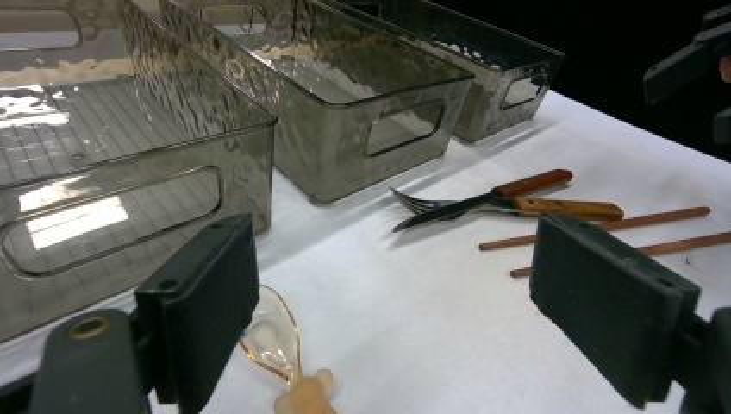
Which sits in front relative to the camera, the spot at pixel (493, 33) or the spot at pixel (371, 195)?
The spot at pixel (371, 195)

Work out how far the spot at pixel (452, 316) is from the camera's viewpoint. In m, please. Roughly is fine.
0.21 m

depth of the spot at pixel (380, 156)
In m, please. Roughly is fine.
0.27 m

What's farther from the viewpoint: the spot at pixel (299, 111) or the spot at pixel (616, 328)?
The spot at pixel (299, 111)

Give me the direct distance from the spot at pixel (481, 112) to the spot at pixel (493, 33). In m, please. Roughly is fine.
0.18 m

